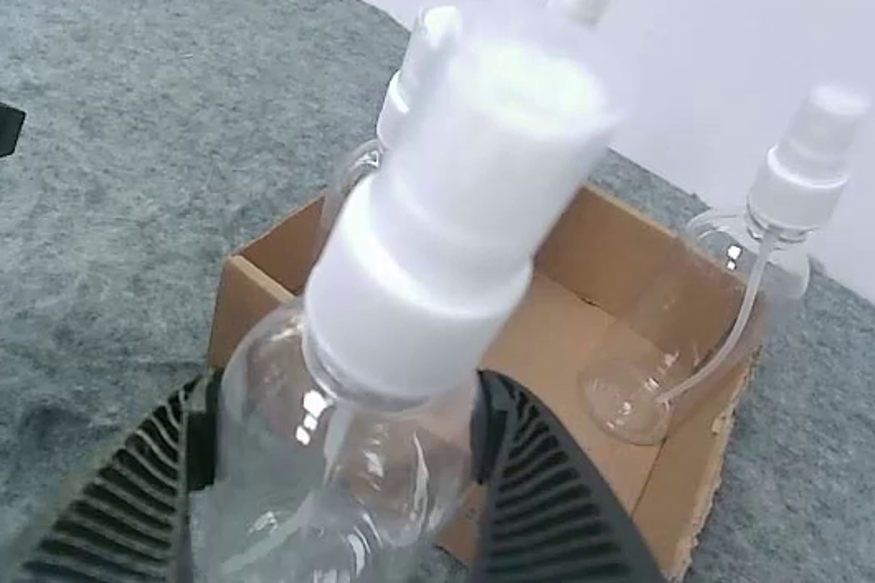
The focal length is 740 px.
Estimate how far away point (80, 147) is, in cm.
32.5
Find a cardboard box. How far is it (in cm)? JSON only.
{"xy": [605, 251], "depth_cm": 32.2}
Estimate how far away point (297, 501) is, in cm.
11.8
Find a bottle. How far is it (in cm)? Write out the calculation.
Location: (700, 321)
Opposite edges: (596, 422), (850, 148)
Apparent size = √((850 - 596)² + (422 - 148)²) = 374 px
Actual size ≈ 12.9 cm
Distance = focal length · actual size / apparent size = 740 · 12.9 / 374 = 25.5 cm
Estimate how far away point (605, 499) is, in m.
0.095
